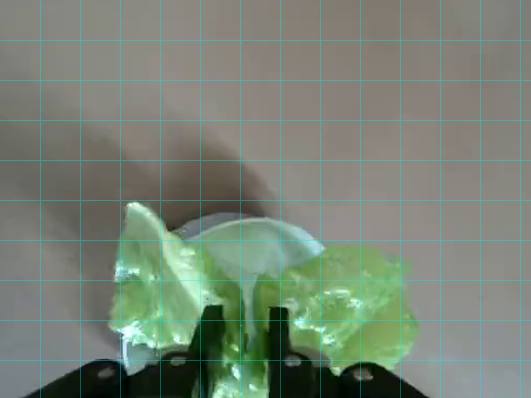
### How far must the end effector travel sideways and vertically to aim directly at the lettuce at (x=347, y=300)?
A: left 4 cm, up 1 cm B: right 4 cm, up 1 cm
B

